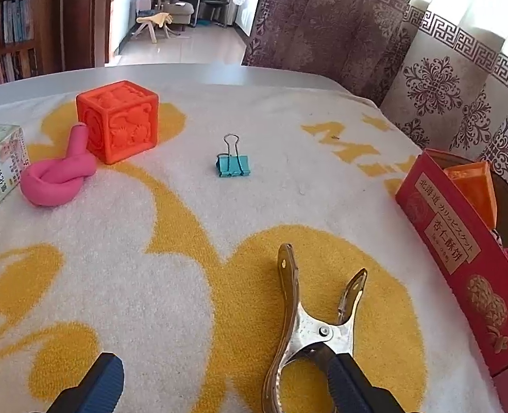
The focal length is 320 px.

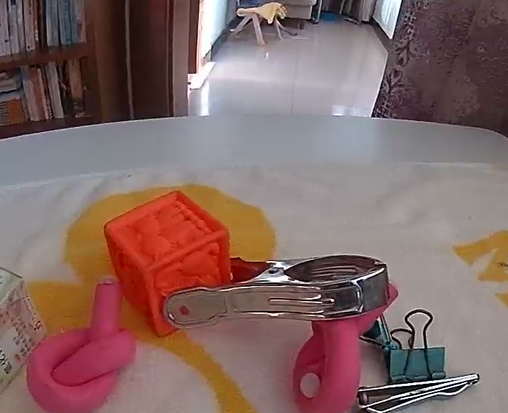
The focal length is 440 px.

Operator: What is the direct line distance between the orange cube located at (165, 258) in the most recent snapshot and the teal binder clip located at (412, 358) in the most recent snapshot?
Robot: Approximately 13.7cm.
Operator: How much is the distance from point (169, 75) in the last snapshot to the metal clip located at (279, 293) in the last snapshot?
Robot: Approximately 136.8cm.
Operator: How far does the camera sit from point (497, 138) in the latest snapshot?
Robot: 51.0cm, roughly.
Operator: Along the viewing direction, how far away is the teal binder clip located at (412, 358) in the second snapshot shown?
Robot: Around 20.7cm.
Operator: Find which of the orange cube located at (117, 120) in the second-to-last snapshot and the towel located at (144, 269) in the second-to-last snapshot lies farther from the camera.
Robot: The orange cube is deeper.
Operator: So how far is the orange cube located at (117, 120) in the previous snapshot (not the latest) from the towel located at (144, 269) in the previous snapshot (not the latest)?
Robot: 12.9cm or so.
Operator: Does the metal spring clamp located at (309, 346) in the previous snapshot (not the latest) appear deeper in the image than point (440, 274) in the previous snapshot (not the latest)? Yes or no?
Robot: No.
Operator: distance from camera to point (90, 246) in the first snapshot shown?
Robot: Roughly 17.6cm.
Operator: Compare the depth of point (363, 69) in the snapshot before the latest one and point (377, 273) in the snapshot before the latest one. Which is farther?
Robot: That's point (363, 69) in the snapshot before the latest one.
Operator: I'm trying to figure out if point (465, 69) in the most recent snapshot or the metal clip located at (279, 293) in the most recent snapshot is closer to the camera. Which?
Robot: Closer: the metal clip located at (279, 293) in the most recent snapshot
